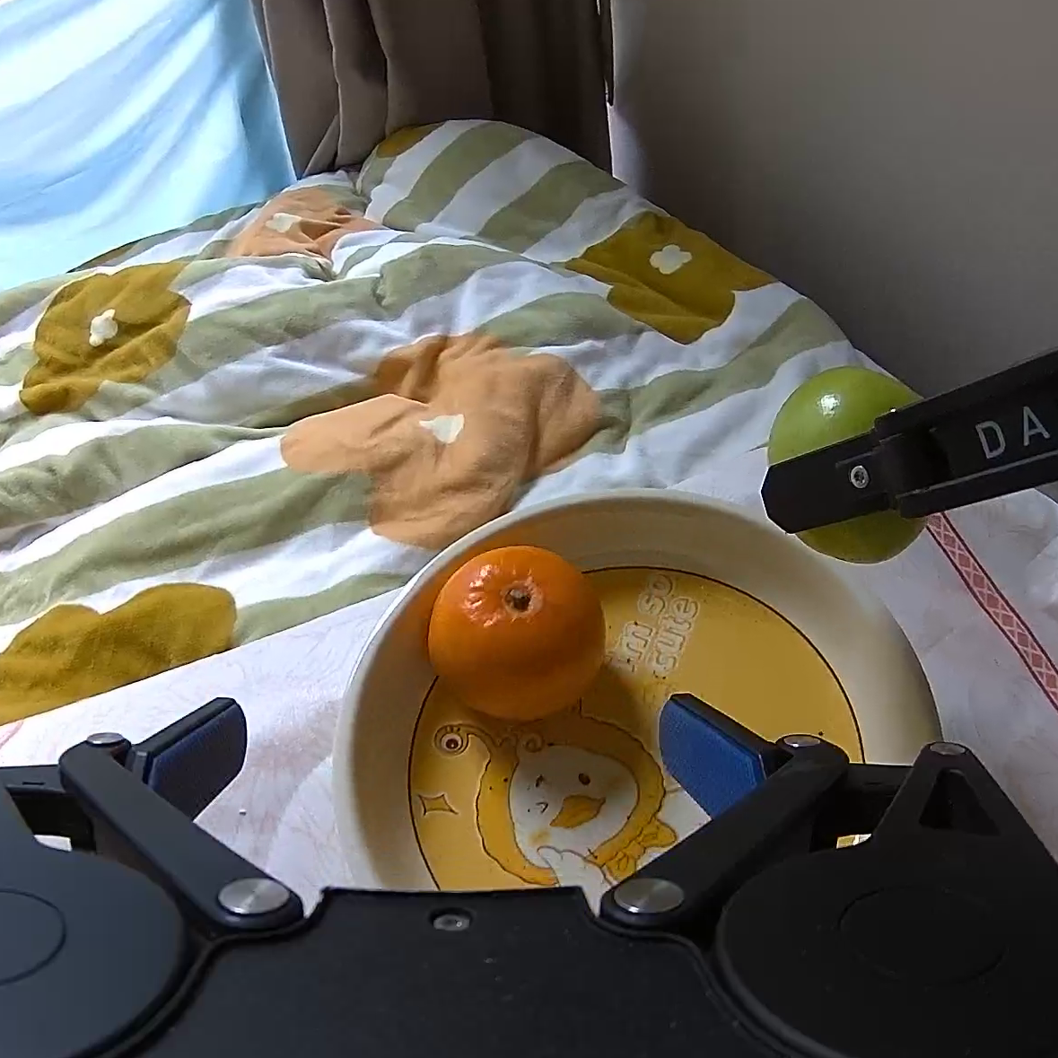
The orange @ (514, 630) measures 5.9 cm across.
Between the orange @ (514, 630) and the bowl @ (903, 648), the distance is 14.0 cm.
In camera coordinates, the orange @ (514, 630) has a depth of 20.3 cm.
